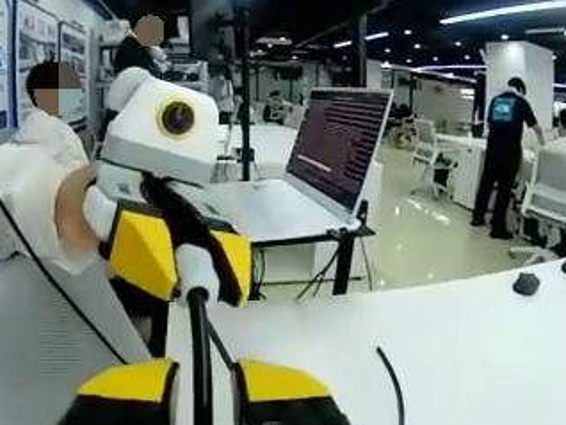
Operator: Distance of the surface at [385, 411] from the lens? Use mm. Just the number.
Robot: 433
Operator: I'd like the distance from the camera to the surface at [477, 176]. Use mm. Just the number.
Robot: 3612
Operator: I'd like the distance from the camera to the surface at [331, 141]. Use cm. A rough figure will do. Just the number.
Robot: 77
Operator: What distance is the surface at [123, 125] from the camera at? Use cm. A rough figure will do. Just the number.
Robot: 22
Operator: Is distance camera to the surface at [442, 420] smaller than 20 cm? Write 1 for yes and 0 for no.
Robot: 0
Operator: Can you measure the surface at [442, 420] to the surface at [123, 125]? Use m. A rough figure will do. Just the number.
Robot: 0.50
